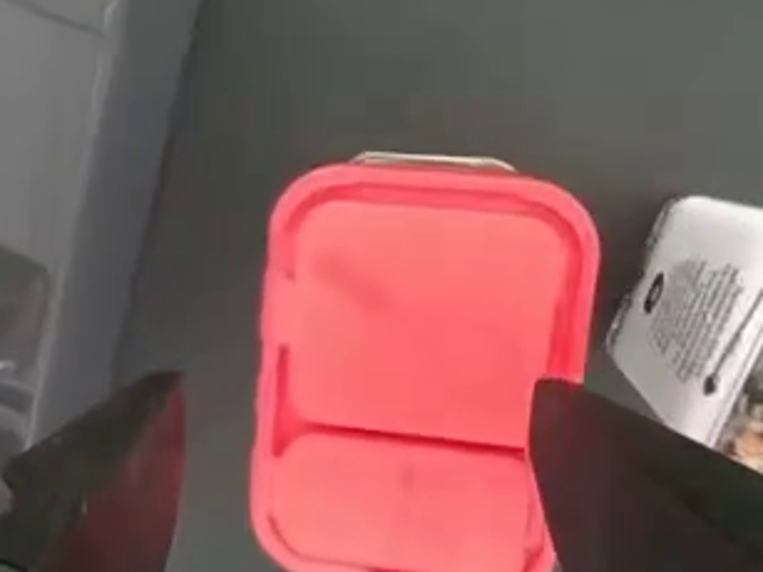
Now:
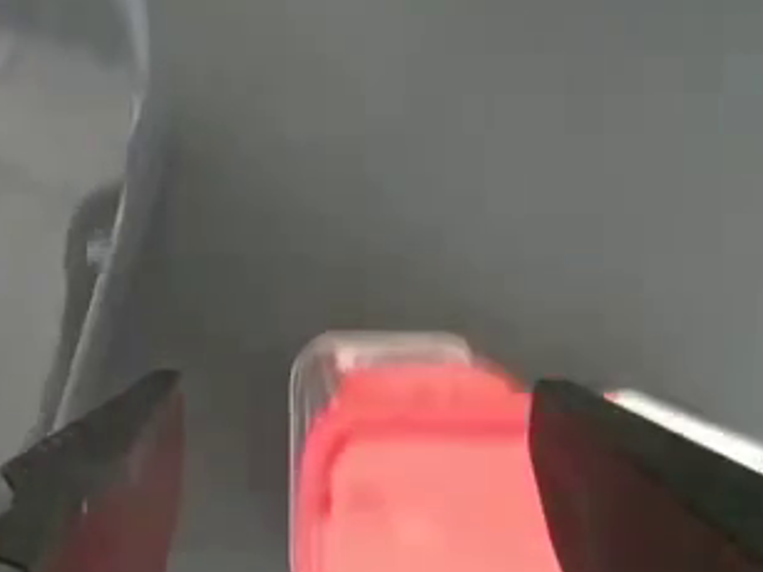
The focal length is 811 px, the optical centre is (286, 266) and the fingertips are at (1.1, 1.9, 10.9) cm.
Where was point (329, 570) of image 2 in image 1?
[291, 340]
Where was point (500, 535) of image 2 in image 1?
[477, 313]
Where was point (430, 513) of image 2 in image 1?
[403, 282]
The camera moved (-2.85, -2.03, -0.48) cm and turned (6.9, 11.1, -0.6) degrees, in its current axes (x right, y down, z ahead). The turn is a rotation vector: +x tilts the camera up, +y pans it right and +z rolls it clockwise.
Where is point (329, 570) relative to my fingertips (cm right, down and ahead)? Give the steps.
In image 1: (291, 340)
Lens distortion: small
Corrected for the turn = (291, 340) rotated by (-6.9, -11.1, 0.6) degrees = (129, 442)
Parallax in x = 129 - 329 = -200 px
Pixels from centre = 129 - 286 = -157 px
Depth = (focal length * move right - pixels from centre * move ahead) / parallax = (811 * (-2.85) - (-157) * (-0.48)) / (-200) = (-2311.35 - 75.36) / (-200) = -2386.71 / (-200) = 11.9 cm
Right of the camera = (x - centre x) * depth / focal length = (329 - 286) * 11.9 / 811 = 0.6 cm
Down from the camera = (y - centre y) * depth / focal length = (570 - 266) * 11.9 / 811 = 4.5 cm
Offset = (right, down, depth) - fingertips = (0.6, 4.5, 11.9) - (1.1, 1.9, 10.9) = (-0.5, 2.6, 1.0) cm
Between the fingers? no
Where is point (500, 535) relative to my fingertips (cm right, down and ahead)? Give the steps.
In image 1: (477, 313)
Lens distortion: small
Corrected for the turn = (477, 313) rotated by (-6.9, -11.1, 0.6) degrees = (317, 411)
Parallax in x = 317 - 500 = -183 px
Pixels from centre = 317 - 286 = 31 px
Depth = (focal length * move right - pixels from centre * move ahead) / parallax = (811 * (-2.85) - 31 * (-0.48)) / (-183) = (-2311.35 - (-14.88)) / (-183) = -2296.47 / (-183) = 12.5 cm
Right of the camera = (x - centre x) * depth / focal length = (500 - 286) * 12.5 / 811 = 3.3 cm
Down from the camera = (y - centre y) * depth / focal length = (535 - 266) * 12.5 / 811 = 4.1 cm
Offset = (right, down, depth) - fingertips = (3.3, 4.1, 12.5) - (1.1, 1.9, 10.9) = (2.2, 2.2, 1.6) cm
Between the fingers? no
